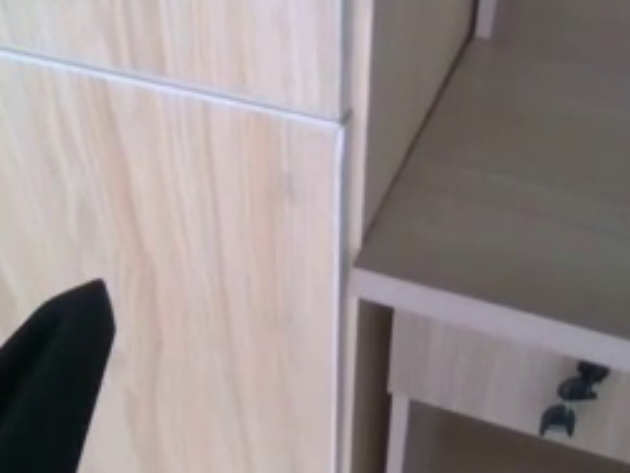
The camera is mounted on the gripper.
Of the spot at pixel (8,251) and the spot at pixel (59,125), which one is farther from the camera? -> The more distant is the spot at pixel (8,251).
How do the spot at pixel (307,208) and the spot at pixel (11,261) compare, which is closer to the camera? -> The spot at pixel (307,208) is closer to the camera.
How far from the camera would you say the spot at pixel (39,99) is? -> The camera is 553 mm from the spot at pixel (39,99).
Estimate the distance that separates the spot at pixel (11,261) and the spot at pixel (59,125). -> I get 167 mm.
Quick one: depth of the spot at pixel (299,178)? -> Roughly 520 mm from the viewpoint.
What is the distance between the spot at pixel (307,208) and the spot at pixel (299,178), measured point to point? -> Looks like 22 mm.
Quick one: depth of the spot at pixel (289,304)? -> It's about 596 mm away.
